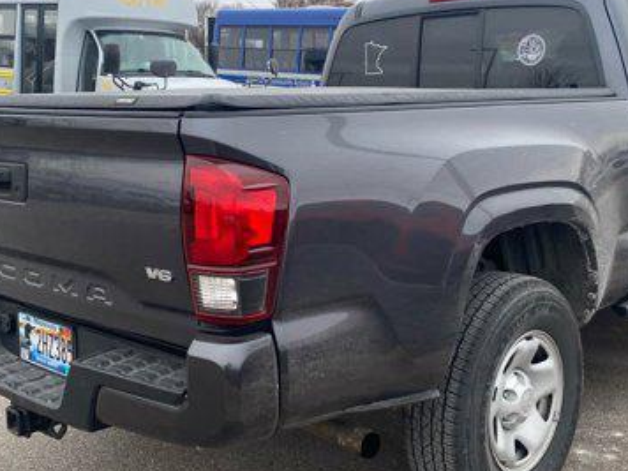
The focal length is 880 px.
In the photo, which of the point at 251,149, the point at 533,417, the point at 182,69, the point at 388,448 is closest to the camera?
the point at 251,149

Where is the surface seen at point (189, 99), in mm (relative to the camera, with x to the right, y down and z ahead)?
(-322, -352, 2278)

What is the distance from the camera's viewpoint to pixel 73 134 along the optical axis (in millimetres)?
2562

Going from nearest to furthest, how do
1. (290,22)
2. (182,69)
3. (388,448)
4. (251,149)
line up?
(251,149)
(388,448)
(182,69)
(290,22)

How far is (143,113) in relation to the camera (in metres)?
2.35

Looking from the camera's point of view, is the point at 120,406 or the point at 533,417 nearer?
the point at 120,406

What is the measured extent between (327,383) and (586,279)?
1.41m

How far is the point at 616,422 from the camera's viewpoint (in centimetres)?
394

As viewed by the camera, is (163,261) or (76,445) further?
(76,445)

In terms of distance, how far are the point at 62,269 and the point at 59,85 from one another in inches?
460

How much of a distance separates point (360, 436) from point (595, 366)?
2.29m

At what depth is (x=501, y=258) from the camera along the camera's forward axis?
10.9 feet

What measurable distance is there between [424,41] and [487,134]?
5.53 feet

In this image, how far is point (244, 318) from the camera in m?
2.28

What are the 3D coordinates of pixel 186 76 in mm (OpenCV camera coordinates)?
(-1891, -2352, 12997)

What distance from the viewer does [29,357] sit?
298cm

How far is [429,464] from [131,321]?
1.05 m

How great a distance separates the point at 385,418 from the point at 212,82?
9.37m

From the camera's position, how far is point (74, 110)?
101 inches

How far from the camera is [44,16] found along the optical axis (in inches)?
560

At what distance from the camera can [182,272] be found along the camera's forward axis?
233 centimetres

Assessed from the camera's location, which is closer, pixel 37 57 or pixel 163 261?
pixel 163 261

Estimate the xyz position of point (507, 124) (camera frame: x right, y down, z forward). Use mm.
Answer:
(660, -380, 2990)
